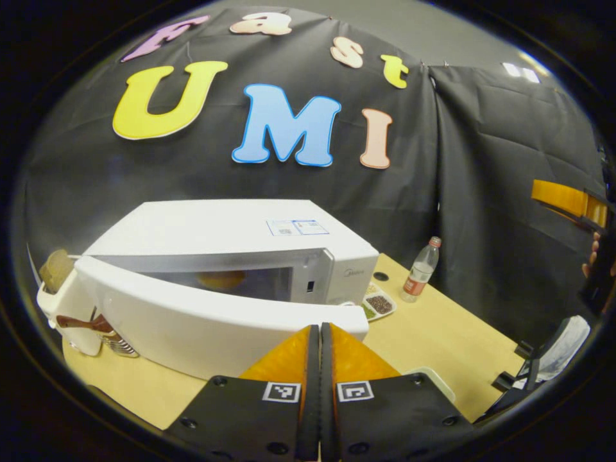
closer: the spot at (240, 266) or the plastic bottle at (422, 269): The spot at (240, 266).
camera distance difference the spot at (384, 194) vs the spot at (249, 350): 720 millimetres.
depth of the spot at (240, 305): 137 millimetres.
